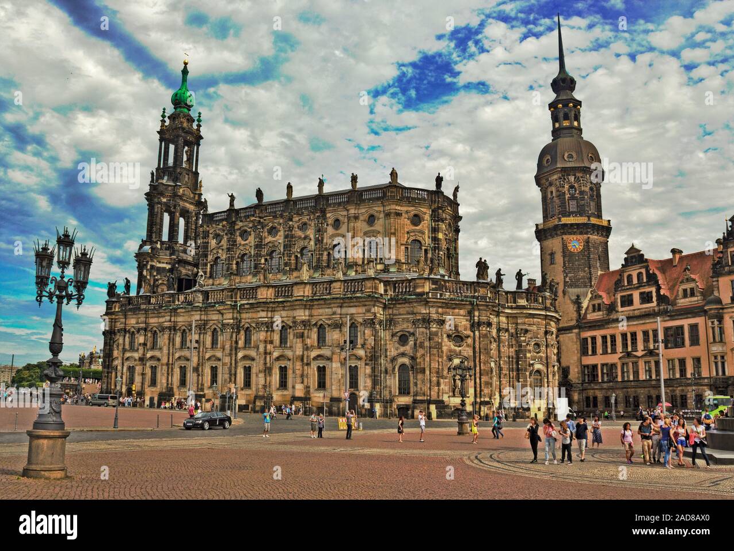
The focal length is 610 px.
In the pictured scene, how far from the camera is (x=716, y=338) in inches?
2372

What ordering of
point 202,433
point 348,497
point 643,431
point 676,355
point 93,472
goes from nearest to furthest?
point 348,497 → point 93,472 → point 643,431 → point 202,433 → point 676,355

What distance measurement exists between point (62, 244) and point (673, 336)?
2500 inches

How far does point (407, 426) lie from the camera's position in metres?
44.6

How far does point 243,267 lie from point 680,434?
54283 mm

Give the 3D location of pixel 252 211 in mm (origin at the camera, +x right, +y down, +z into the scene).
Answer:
(-13058, -7312, 69757)

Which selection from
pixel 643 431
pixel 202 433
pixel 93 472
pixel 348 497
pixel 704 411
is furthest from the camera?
pixel 704 411

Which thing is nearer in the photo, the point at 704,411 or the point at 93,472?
the point at 93,472

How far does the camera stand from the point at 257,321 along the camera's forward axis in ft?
198

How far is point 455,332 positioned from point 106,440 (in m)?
33.3

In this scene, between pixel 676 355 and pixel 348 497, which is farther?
pixel 676 355

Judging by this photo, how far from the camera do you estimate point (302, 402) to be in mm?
56100

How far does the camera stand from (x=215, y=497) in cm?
1294

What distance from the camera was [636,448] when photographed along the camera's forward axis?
96.1 feet

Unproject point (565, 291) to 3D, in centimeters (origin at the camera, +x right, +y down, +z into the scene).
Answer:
(2543, 211, 7880)

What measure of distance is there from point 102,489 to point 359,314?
138 feet

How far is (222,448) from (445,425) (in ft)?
81.2

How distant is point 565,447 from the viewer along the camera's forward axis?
21483 mm

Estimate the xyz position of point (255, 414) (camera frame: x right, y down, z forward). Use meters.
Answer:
(-10.48, 12.99, 57.42)

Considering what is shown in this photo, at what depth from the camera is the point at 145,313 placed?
67520mm

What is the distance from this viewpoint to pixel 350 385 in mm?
55025

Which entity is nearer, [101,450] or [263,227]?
[101,450]
